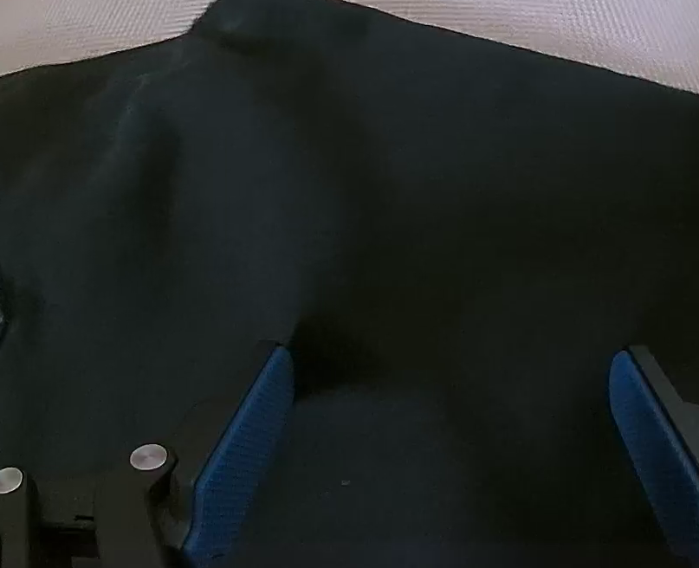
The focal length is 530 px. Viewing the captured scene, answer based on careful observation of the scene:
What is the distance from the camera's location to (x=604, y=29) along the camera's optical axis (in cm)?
18.0

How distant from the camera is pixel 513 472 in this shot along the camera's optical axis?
4.52 inches

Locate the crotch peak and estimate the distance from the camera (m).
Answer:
(274, 3), 0.156 m

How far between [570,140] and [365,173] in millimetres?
64

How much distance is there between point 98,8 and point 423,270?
0.19m

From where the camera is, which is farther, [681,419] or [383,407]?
[383,407]

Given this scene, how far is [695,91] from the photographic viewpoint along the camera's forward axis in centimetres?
16.5

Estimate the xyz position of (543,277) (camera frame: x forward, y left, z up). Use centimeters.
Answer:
(13.2, -5.0, 0.1)

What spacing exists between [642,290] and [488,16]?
0.12 meters

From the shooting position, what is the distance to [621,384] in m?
0.10

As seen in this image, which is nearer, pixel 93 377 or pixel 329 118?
pixel 93 377

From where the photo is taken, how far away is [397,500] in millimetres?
115

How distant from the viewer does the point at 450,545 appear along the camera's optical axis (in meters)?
0.11

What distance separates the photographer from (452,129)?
0.15 m

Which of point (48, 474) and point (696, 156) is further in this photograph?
point (696, 156)

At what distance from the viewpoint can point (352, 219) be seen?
141 millimetres

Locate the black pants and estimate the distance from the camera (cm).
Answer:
(447, 245), 13.7 cm

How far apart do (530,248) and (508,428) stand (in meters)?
0.05

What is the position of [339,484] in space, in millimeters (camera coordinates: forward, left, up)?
(116, 4, -46)
